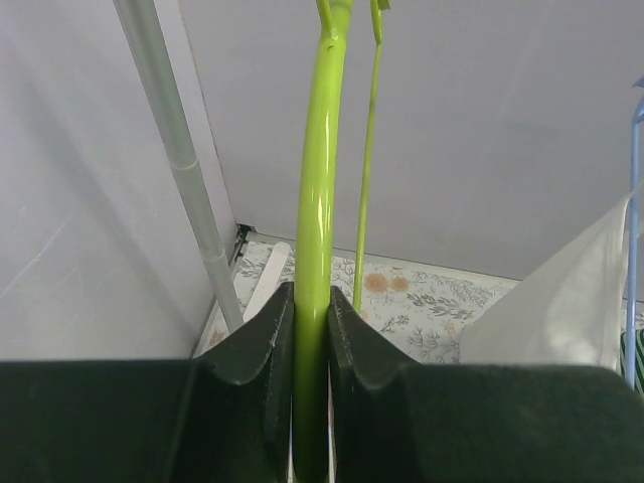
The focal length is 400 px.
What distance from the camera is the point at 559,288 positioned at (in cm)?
28.9

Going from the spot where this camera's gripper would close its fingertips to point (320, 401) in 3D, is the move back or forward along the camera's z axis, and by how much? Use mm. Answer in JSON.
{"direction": "back", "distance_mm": 38}

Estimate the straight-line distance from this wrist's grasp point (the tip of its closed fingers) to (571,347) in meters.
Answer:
0.205

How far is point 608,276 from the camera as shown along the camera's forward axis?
0.264 metres

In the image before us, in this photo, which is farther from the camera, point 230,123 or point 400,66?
point 230,123

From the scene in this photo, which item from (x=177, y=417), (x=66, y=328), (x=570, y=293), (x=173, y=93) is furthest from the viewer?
(x=66, y=328)

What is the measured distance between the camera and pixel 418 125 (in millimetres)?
505

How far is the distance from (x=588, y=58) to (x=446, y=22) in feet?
0.497

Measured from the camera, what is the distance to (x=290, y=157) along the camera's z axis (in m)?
0.589

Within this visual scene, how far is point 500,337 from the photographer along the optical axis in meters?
0.424

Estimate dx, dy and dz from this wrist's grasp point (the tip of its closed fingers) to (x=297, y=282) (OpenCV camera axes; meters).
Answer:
(-0.004, -0.007, -0.027)

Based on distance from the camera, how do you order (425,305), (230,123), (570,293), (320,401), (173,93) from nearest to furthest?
(320,401) → (173,93) → (570,293) → (230,123) → (425,305)

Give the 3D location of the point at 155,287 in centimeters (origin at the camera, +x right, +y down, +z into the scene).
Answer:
(-20.1, 5.3, 49.8)

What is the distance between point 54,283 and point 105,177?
0.350 feet

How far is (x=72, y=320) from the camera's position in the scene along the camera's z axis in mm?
363

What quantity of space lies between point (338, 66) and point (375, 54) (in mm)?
321

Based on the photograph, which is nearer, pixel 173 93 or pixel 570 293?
pixel 173 93

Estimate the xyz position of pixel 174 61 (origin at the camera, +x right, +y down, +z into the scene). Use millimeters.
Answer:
(-160, -211, 450)

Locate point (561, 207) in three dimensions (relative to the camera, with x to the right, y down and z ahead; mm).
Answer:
(354, -53, 558)

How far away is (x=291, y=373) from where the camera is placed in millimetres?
102

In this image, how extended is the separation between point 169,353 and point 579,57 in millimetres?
618

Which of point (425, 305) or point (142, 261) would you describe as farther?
point (425, 305)

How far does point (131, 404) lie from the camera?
0.103ft

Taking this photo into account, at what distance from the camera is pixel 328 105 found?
0.451 feet

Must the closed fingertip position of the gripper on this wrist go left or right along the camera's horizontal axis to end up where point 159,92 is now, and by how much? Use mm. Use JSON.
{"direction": "left", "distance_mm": 93}

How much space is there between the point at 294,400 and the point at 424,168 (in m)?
0.497

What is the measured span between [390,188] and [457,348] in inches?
10.45
